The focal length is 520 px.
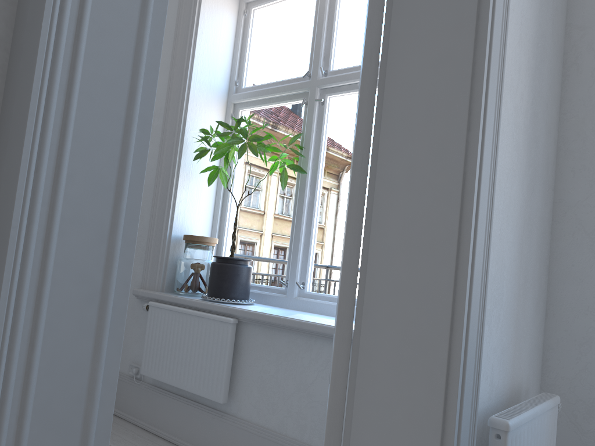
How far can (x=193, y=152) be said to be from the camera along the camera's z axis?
284 cm

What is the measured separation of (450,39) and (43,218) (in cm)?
96

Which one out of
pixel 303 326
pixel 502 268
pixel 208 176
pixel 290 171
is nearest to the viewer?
pixel 502 268

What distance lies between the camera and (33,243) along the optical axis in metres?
0.37

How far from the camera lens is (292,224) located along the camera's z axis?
2.82 meters

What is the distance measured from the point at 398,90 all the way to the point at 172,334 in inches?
77.6

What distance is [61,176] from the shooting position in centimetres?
38

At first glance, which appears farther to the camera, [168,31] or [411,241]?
[168,31]

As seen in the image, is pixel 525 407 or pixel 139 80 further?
pixel 525 407

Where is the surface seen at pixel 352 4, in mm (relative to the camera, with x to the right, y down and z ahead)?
(297, -1207, 2789)

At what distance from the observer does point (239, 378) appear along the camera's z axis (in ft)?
8.06

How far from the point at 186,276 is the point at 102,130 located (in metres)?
2.49

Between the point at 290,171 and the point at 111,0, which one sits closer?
the point at 111,0

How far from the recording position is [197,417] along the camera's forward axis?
2.58 meters

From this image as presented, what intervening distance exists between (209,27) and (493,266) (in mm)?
2482

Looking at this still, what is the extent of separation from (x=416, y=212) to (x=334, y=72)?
1862 millimetres

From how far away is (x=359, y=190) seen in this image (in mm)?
1176

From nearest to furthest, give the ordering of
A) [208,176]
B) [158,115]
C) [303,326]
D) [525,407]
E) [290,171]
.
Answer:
[525,407] < [303,326] < [290,171] < [208,176] < [158,115]

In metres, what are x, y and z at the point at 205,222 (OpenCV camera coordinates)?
(-0.56, -0.03, 3.14)

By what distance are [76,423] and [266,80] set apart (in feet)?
9.58

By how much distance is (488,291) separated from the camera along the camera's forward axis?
4.06ft

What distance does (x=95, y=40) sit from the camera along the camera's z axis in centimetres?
40

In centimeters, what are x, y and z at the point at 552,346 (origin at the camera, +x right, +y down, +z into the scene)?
(81, 38, 163)
